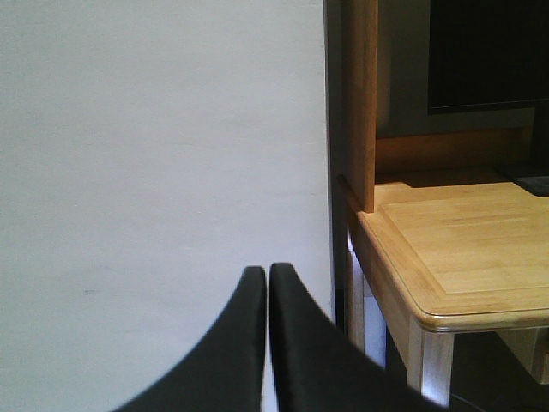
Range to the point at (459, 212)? 735 mm
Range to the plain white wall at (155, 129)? 734 mm
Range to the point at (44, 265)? 819 mm
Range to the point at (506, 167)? 938 mm
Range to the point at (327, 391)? 62 mm
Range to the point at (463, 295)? 509 mm
